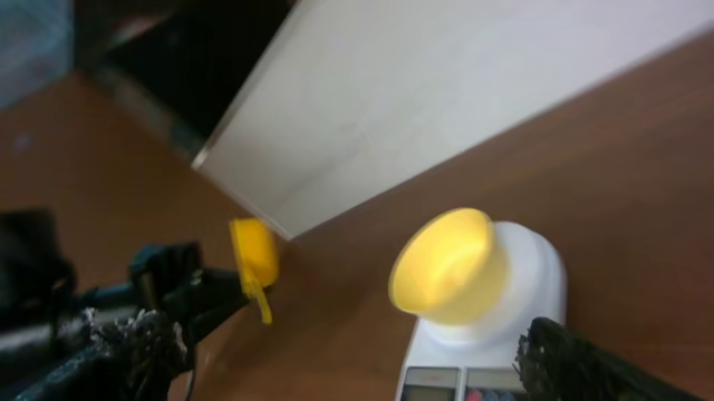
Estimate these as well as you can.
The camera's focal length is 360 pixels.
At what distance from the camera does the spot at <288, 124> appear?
Approx. 81.0 centimetres.

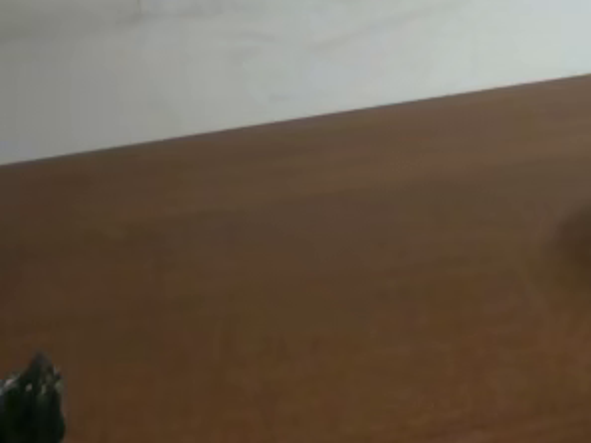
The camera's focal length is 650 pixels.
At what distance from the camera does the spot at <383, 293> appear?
Approx. 38.9 centimetres.

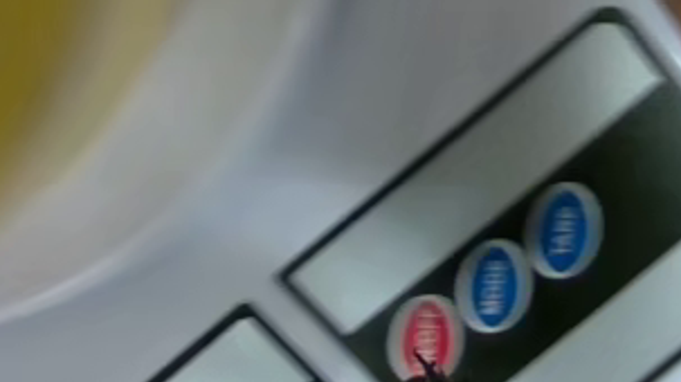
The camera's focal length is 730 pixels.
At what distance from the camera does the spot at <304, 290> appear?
Approx. 11.9 centimetres.

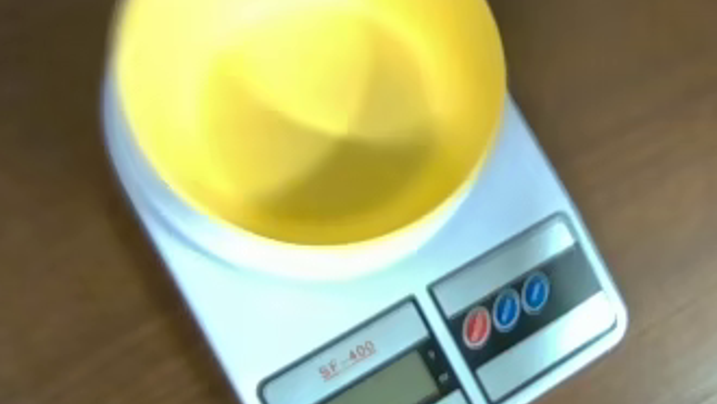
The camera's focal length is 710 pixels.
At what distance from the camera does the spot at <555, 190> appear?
Approx. 29.2 centimetres.

